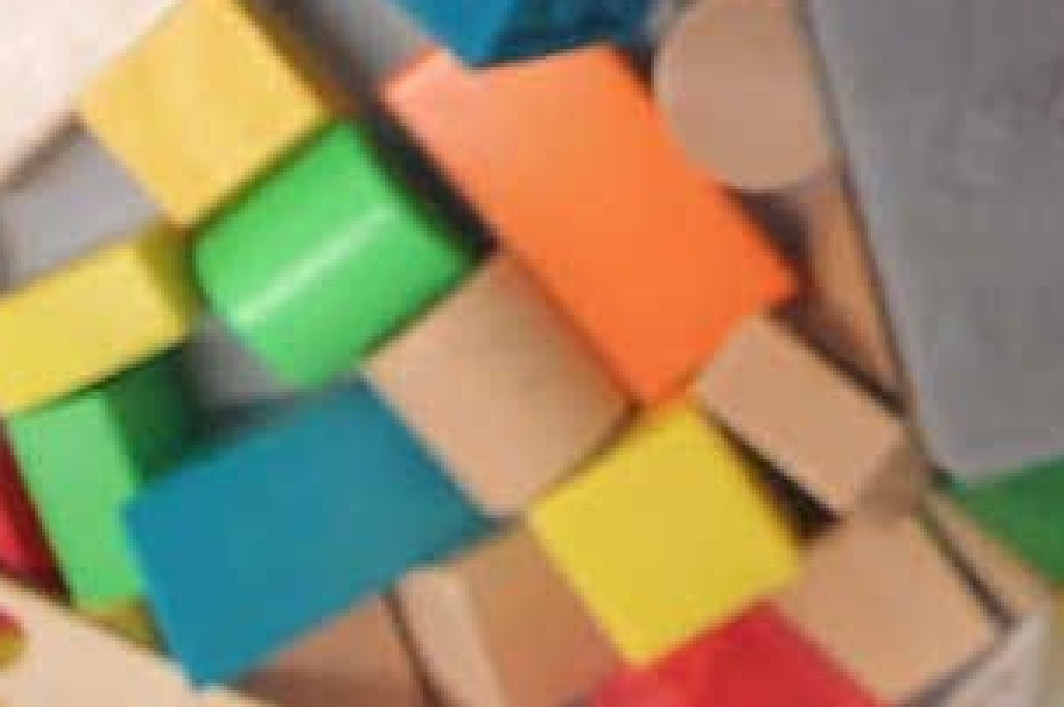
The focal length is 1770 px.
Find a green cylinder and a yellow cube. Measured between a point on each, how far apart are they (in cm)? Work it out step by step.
Green cylinder: at (327, 246), depth ≈ 37.1 cm
Yellow cube: at (666, 533), depth ≈ 38.4 cm
Gap across the image ≈ 9.4 cm
Depth gap = 38.4 - 37.1 = 1.3 cm
Total distance = √(gap across the image² + depth gap²) = √(9.4² + 1.3²) = 9.5 cm
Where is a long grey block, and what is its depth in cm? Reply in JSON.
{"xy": [974, 99], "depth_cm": 32.3}
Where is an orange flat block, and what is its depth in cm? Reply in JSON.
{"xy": [593, 208], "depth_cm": 38.5}
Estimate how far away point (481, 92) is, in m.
0.379
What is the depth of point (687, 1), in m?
0.383
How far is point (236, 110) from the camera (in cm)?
36.9
